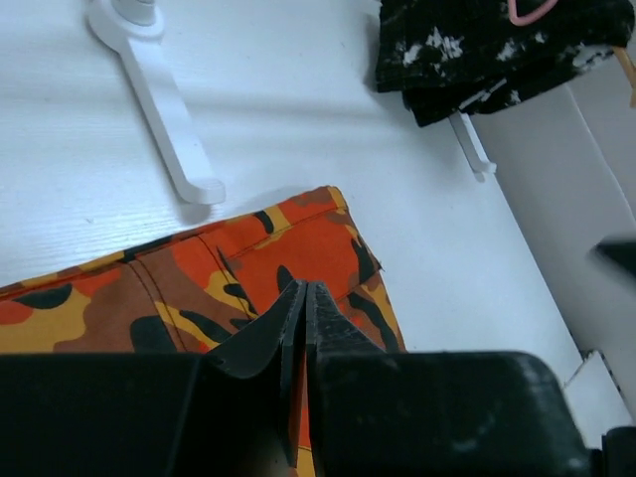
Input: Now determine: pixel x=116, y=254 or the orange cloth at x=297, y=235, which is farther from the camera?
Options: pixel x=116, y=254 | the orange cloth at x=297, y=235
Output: the orange cloth at x=297, y=235
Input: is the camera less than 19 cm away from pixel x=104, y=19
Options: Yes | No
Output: No
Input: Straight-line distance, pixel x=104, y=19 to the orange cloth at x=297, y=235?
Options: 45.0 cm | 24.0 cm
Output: 24.0 cm
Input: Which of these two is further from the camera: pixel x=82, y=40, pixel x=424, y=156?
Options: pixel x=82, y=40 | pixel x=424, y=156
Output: pixel x=424, y=156
